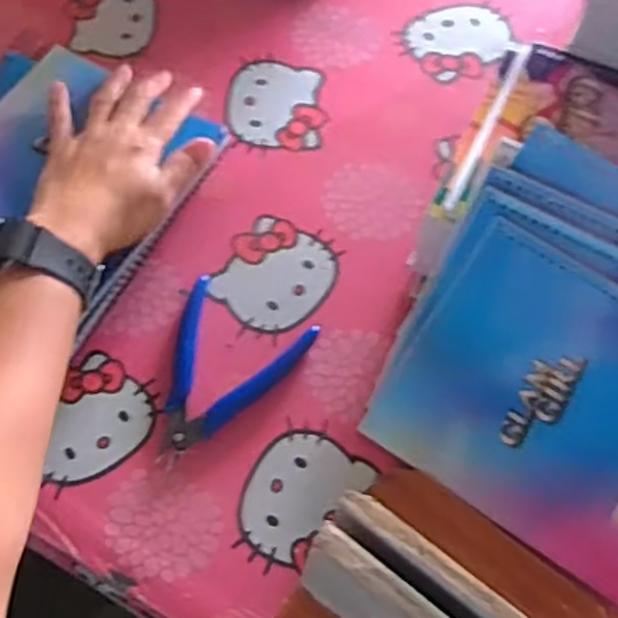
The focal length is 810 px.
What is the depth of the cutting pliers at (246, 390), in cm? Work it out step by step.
Opposite edges: (170, 446), (319, 327)
Physical span across the line of sight ~ 11.6 cm
Span in pixels = sqrt((319 - 170)**2 + (446 - 327)**2) = 191 px
Depth = focal length * physical span / span in pixels = 810 * 11.6 / 191 = 49.2 cm
